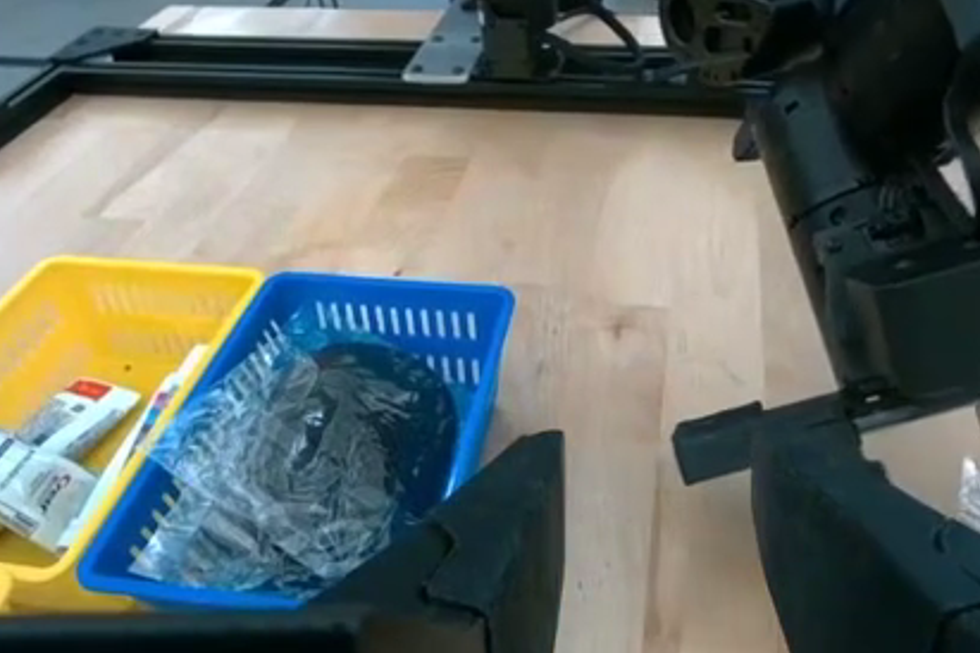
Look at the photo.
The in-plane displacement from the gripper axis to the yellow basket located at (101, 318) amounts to 24.1 centimetres to the left and 7.2 centimetres down.
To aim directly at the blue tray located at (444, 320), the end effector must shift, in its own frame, down.
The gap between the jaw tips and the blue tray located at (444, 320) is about 23.5 centimetres.
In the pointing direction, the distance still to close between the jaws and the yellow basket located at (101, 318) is 24.6 centimetres.
